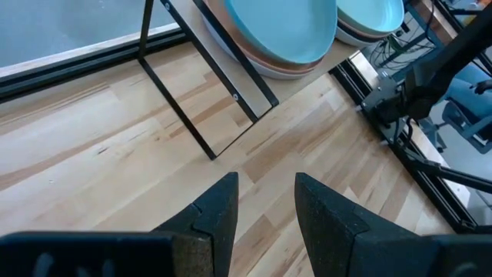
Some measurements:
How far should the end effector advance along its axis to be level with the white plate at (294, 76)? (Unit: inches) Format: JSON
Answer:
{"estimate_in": 8.4}
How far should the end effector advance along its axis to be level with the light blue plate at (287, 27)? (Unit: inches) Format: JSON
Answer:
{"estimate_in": 10.0}
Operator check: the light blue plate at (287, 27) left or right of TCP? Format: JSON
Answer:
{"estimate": "right"}
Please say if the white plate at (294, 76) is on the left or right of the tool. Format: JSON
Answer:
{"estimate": "right"}
